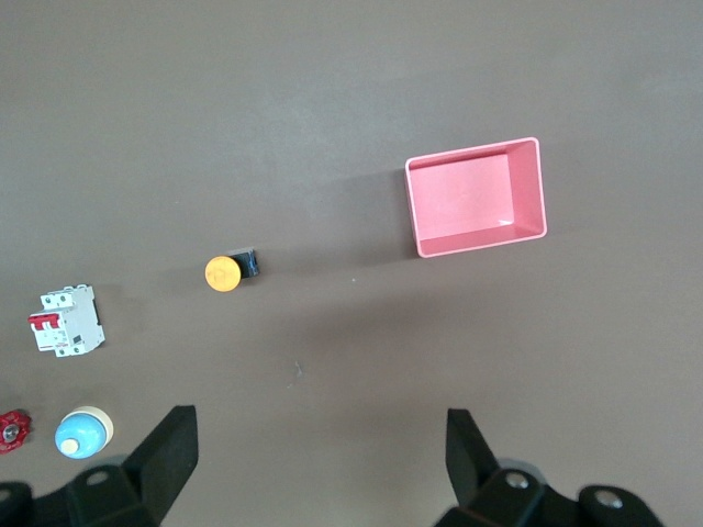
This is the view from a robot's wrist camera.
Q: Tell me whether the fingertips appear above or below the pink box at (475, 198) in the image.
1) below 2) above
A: 1) below
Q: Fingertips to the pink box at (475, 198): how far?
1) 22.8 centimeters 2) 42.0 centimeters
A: 2) 42.0 centimeters
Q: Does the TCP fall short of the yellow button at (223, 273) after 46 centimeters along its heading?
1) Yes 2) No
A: 2) No
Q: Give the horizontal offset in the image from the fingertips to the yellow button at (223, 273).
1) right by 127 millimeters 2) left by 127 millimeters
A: 2) left by 127 millimeters
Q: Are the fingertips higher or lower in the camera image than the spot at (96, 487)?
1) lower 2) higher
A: 2) higher
